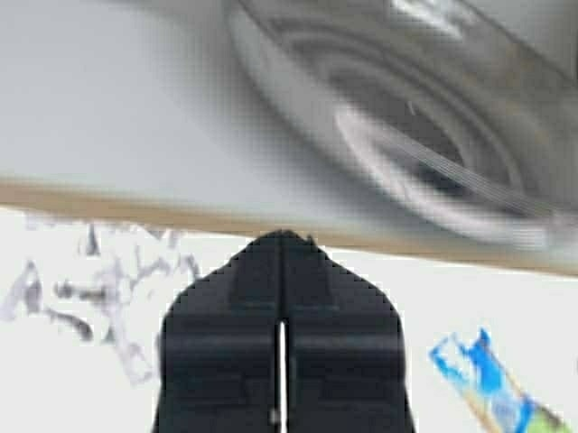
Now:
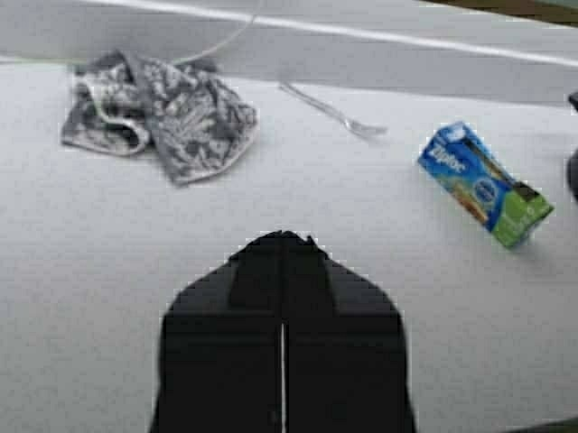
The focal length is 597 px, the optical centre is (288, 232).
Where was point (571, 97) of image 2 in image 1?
out of view
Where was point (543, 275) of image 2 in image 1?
out of view
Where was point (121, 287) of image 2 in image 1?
out of view
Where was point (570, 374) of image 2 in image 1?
out of view
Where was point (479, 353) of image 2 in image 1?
out of view
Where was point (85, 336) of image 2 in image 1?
out of view
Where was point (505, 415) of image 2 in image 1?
out of view
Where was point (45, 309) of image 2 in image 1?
out of view
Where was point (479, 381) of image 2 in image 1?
out of view
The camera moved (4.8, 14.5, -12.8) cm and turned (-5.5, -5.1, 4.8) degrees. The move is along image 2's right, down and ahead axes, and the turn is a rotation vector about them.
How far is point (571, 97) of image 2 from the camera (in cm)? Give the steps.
In image 1: out of view, so can't triangulate
Depth by eye ≈ 95.1 cm
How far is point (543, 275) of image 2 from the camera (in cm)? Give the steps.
In image 1: out of view, so can't triangulate
Depth by eye ≈ 78.1 cm
